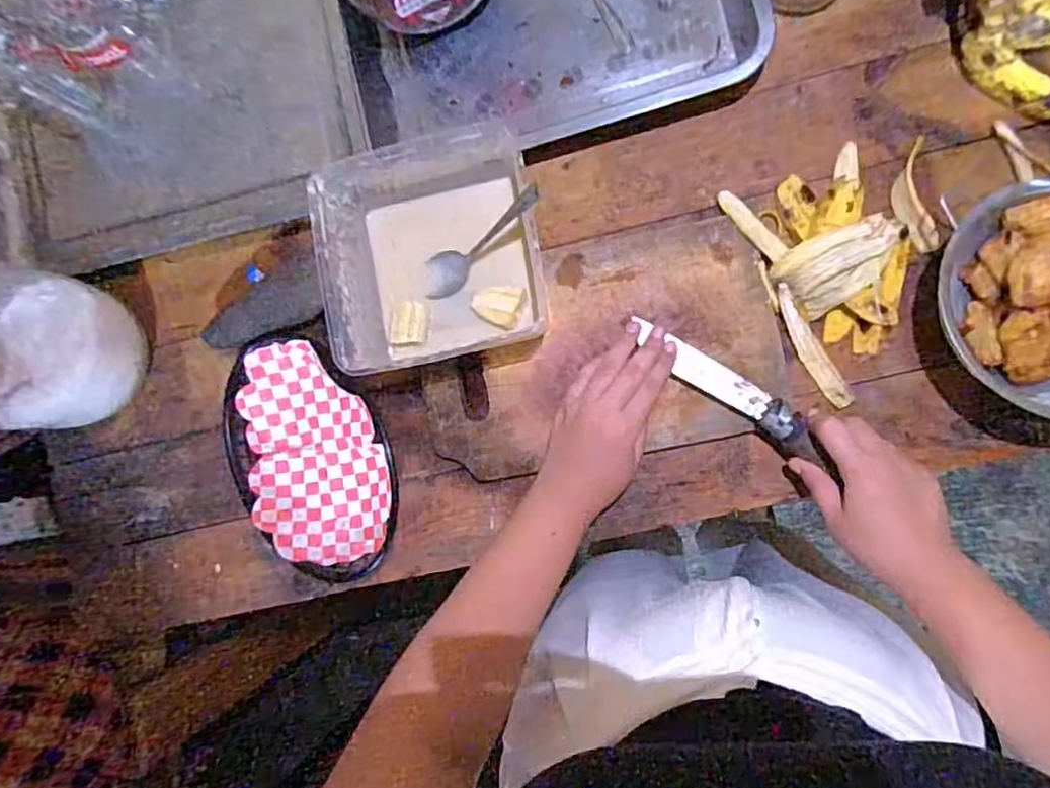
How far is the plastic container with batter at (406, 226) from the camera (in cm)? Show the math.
Endpoints: (318, 272), (535, 228)
Physical size: about 18.0 cm
Size in the image = sqrt((535 - 318)^2 + (272 - 228)^2) = 221 px
Focal length: about 640 px
Depth = focal length * physical size / size in the image = 640 * 18.0 / 221 = 52.1 cm
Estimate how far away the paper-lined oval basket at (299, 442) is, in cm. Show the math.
Endpoints: (263, 336), (359, 579)
Physical size: about 22.6 cm
Size in the image = sqrt((359 - 263)^2 + (579 - 336)^2) = 261 px
Depth = focal length * physical size / size in the image = 640 * 22.6 / 261 = 55.4 cm
